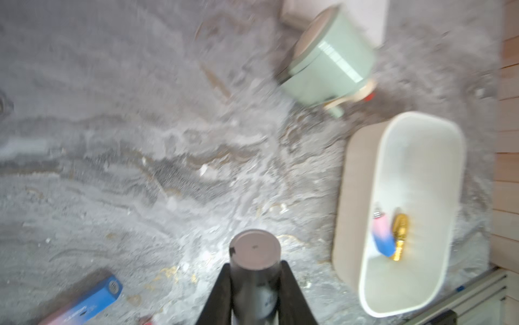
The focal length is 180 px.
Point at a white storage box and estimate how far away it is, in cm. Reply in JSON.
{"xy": [356, 182], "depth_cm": 23.7}
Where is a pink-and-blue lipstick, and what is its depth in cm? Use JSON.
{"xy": [382, 236], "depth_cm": 29.3}
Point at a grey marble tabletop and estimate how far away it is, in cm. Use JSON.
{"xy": [140, 146], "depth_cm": 18.8}
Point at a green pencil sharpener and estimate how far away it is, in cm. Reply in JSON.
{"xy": [328, 65], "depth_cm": 15.4}
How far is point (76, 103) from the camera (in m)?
0.169
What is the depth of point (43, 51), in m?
0.159
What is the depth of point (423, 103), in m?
0.314
